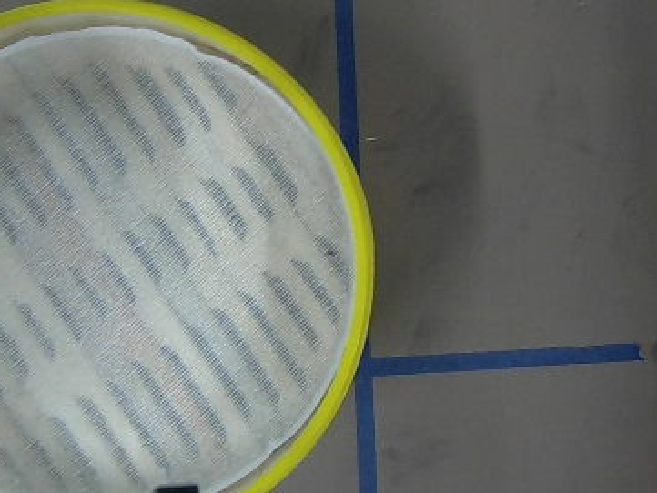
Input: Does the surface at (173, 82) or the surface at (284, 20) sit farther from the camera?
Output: That's the surface at (284, 20).
